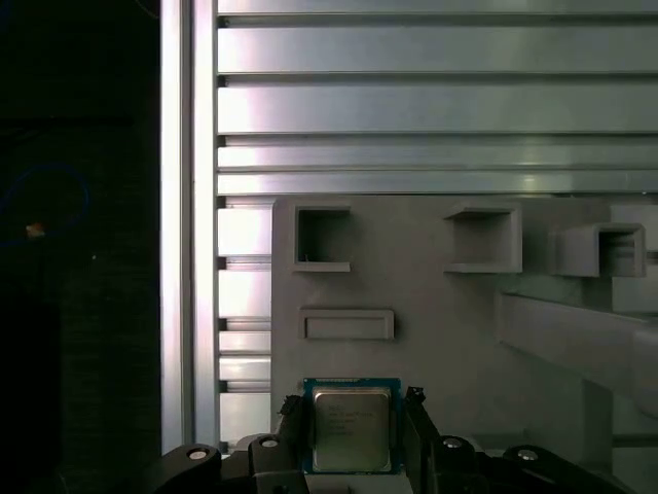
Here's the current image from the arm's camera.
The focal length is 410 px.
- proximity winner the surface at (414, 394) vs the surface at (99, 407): surface at (414, 394)
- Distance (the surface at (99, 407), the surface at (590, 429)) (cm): 119.6
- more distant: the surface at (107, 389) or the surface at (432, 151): surface at (107, 389)
